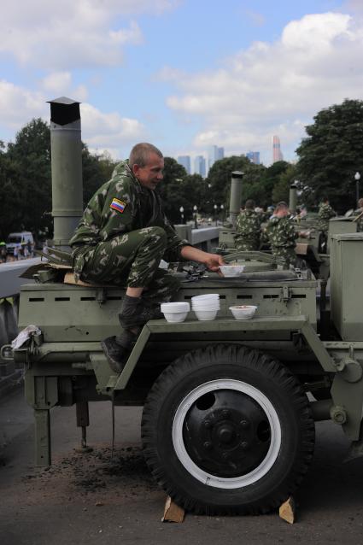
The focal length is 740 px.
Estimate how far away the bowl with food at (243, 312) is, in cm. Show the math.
Edge pixels: (229, 309), (257, 308)
True span ~ 15.8 cm
Span in pixels = sqrt((257 - 229)**2 + (309 - 308)**2) = 28 px
Depth = focal length * true span / span in pixels = 740 * 15.8 / 28 = 417.6 cm
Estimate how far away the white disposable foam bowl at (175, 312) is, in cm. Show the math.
Edge pixels: (160, 309), (190, 309)
True span ~ 16.8 cm
Span in pixels = 190 - 160 = 30 px
Depth = focal length * true span / span in pixels = 740 * 16.8 / 30 = 414.4 cm
